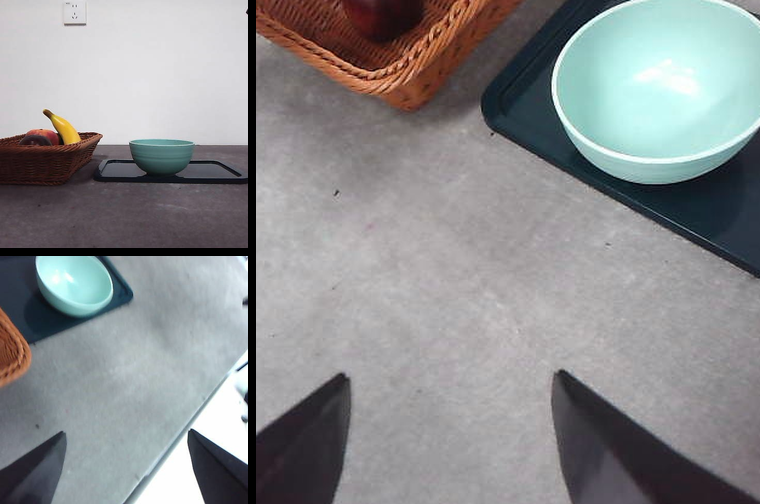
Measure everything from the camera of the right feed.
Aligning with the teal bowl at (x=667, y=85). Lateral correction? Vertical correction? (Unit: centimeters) right 14.3 cm, up 4.8 cm
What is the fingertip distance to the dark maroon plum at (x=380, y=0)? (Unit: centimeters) approximately 36.1 cm
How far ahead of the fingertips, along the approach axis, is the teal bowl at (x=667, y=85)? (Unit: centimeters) approximately 27.3 cm
